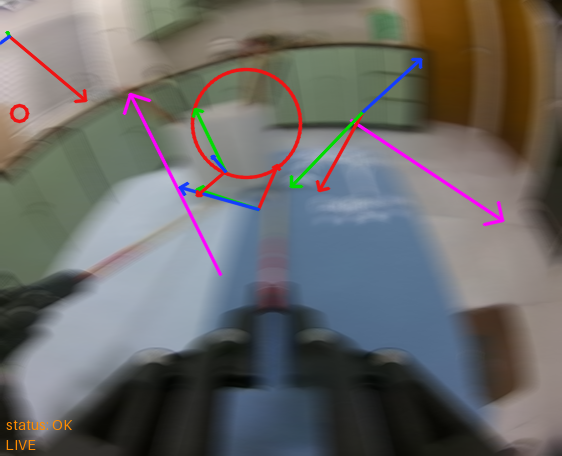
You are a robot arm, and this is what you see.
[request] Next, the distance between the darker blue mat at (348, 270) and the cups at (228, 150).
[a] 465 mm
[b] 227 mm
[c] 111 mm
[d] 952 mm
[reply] [b]
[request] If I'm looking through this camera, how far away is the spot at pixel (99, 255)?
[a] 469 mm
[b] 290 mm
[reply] [b]
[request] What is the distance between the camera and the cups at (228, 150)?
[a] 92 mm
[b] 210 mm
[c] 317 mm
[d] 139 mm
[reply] [c]
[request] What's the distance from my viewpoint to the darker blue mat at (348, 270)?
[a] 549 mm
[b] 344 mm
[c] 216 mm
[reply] [c]
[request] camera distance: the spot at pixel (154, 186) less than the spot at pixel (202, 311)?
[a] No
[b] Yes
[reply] [a]
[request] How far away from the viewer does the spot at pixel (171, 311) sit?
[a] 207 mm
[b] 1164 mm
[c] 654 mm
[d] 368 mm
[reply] [a]
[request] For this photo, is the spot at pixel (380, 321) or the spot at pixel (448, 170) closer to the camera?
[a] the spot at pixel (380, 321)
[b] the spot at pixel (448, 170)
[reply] [a]
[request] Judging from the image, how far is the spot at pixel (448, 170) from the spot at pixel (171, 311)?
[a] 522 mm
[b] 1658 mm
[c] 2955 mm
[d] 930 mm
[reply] [b]
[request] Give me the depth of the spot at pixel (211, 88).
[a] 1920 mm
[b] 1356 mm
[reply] [a]
